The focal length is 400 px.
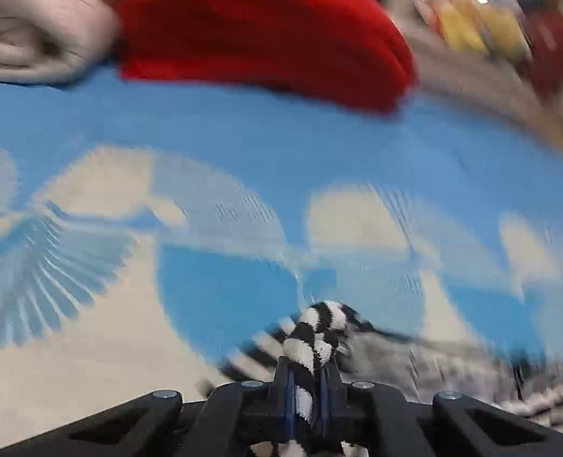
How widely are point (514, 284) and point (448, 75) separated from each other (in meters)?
1.034

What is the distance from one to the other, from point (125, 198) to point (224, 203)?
0.356 feet

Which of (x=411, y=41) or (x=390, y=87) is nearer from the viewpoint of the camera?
(x=390, y=87)

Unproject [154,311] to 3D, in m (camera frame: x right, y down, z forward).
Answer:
(-0.102, 0.064, 0.307)

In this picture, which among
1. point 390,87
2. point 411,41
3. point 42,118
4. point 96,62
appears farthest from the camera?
point 411,41

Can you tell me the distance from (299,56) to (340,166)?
0.842 feet

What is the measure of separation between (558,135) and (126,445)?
166.0 centimetres

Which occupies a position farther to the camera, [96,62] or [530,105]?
[530,105]

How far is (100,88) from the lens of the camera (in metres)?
0.607

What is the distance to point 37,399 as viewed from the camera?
0.219 m

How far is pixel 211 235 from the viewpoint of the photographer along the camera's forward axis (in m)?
0.393

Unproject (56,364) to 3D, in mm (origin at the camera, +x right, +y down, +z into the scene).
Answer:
(-163, 92, 244)

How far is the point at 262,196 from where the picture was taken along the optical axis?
1.540ft

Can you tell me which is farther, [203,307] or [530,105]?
[530,105]

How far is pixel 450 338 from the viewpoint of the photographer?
365 millimetres

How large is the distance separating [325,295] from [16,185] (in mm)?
355

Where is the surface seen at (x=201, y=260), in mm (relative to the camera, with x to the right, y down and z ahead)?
(-73, 28, 365)

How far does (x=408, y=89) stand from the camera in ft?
2.522

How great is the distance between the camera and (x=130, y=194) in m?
0.410

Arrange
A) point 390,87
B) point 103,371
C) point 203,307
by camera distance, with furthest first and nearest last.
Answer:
point 390,87
point 203,307
point 103,371

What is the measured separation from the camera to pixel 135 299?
31.0cm

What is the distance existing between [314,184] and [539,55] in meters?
1.400

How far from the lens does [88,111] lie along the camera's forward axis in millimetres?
539
